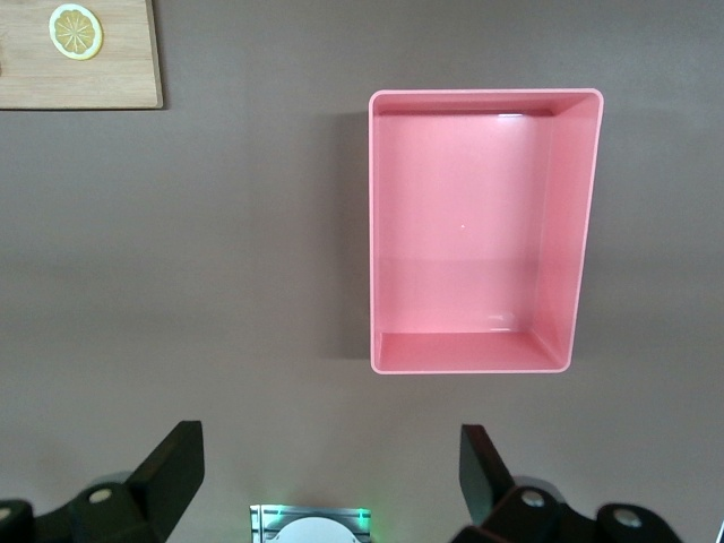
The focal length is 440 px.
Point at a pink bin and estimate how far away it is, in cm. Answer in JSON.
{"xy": [481, 174], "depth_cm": 55.8}
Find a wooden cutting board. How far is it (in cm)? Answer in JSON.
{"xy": [39, 78], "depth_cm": 52.5}
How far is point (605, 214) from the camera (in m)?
0.570
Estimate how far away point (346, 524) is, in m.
0.716
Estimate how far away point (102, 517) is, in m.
0.097
